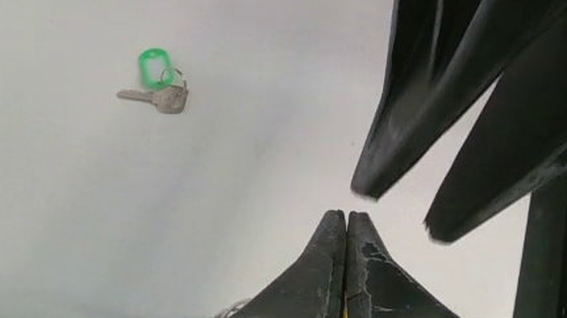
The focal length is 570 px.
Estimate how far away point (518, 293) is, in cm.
37.8
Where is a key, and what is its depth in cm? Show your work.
Location: (170, 100)
Endpoints: (124, 99), (186, 99)
Apparent size = 186 - 124 = 62 px
Real size ≈ 4.7 cm
Depth = focal length · real size / apparent size = 570 · 4.7 / 62 = 43.2 cm
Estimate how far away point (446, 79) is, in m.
0.13
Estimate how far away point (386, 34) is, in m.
0.51
